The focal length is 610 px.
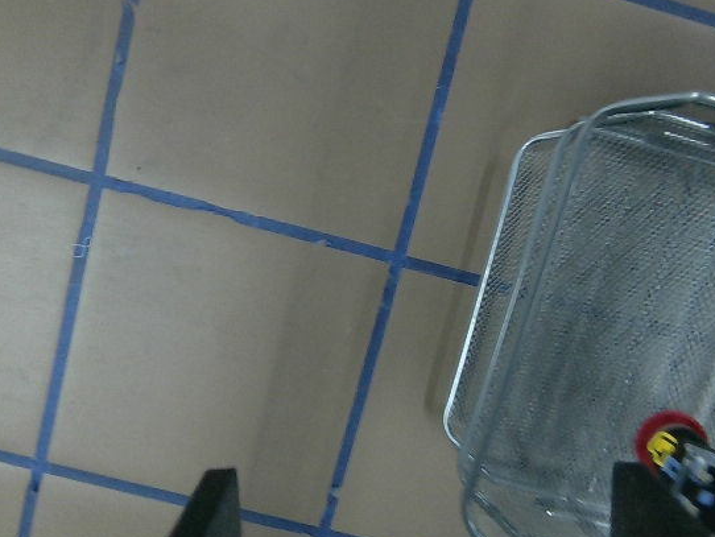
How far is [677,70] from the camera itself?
0.462 m

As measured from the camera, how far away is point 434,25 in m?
0.458

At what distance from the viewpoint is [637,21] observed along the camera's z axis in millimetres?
457

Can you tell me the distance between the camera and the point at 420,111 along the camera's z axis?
0.468 metres

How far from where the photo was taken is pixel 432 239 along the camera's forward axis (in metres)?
0.482

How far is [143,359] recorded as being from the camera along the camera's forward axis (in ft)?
1.634

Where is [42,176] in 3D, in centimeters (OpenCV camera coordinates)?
(-24.1, -7.1, 47.6)

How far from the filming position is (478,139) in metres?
0.471

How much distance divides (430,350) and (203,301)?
0.608 ft

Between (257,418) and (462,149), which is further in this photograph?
(257,418)

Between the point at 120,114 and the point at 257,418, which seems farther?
the point at 257,418

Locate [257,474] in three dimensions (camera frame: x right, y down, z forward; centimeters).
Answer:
(-8.2, 17.0, 51.2)

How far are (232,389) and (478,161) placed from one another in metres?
0.267

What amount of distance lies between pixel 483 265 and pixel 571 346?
96 millimetres

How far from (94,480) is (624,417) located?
0.437 m

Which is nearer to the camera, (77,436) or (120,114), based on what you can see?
(120,114)

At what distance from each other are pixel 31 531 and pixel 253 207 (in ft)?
1.083

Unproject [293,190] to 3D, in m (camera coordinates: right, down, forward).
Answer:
(-0.050, -0.060, 0.477)

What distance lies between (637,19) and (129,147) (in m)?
0.399

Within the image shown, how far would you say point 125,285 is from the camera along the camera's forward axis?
489 millimetres

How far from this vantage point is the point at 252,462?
51.1 centimetres
